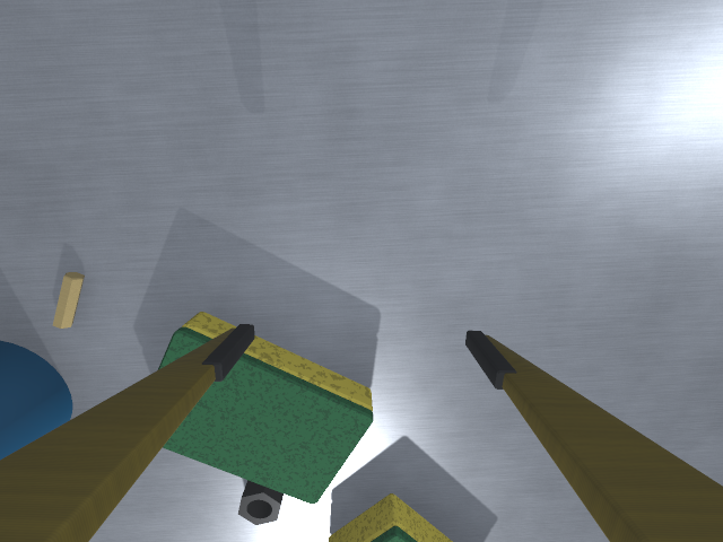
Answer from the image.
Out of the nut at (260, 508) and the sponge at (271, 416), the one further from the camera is the nut.
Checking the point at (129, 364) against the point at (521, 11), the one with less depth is the point at (521, 11).
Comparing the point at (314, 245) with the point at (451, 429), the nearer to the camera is the point at (314, 245).
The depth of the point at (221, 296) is 163mm.
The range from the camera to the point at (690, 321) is 174mm.
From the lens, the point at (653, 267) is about 164mm away.
